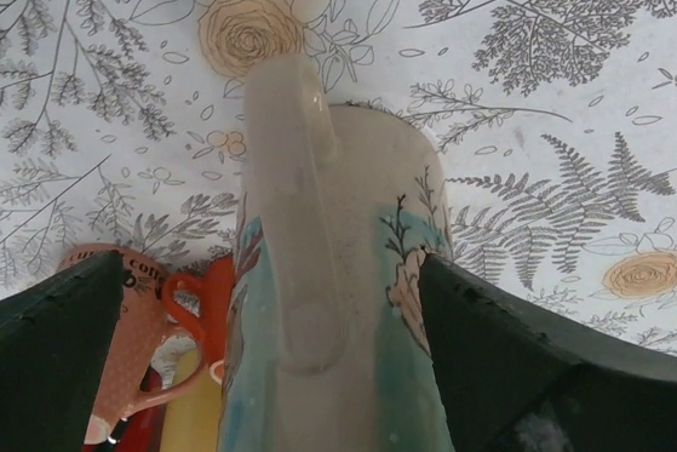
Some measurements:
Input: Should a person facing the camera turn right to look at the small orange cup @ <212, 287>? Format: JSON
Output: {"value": "yes"}
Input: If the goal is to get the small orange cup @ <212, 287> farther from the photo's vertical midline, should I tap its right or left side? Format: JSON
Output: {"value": "right"}
